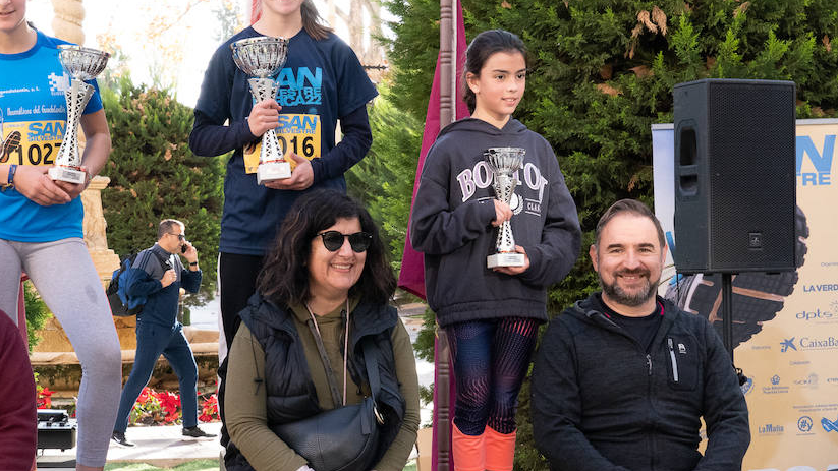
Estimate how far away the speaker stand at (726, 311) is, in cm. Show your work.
Edges: (729, 272), (730, 361)
Actual size ~ 28.5 cm
Size in pixels = sqrt((730 - 729)**2 + (361 - 272)**2) = 89 px
Focal length ~ 1210 px
Distance from the camera = focal length * actual size / size in pixels = 1210 * 28.5 / 89 = 387.5 cm
